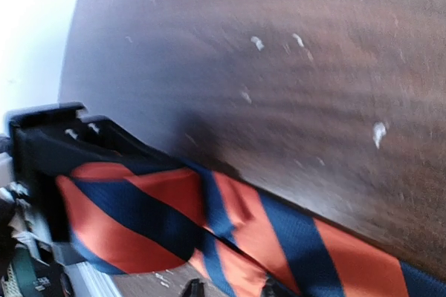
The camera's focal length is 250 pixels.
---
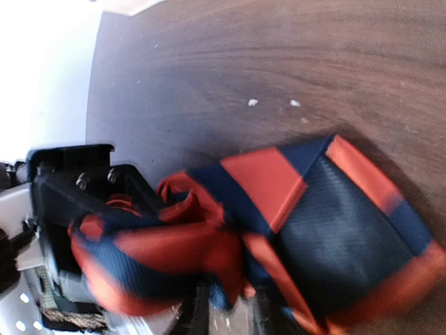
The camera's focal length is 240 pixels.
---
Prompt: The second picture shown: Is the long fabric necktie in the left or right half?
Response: right

